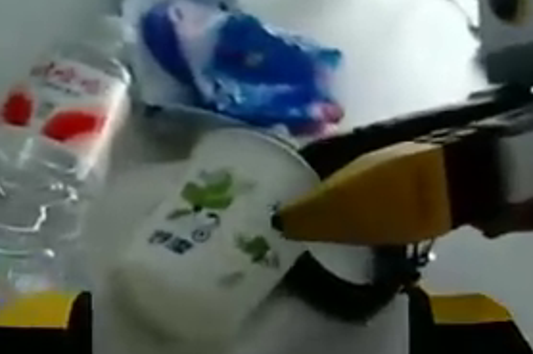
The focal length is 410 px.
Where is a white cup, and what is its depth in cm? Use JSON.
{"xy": [196, 249], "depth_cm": 13.8}
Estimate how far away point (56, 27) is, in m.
0.26
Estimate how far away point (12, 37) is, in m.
0.23
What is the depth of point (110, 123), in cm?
16.4
